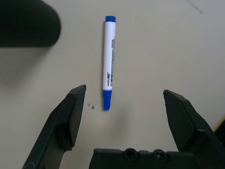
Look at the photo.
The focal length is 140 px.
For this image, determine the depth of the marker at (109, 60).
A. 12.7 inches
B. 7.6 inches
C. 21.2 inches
B. 7.6 inches
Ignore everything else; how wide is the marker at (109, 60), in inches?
0.6 inches
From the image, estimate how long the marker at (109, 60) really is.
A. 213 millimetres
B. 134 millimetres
B. 134 millimetres
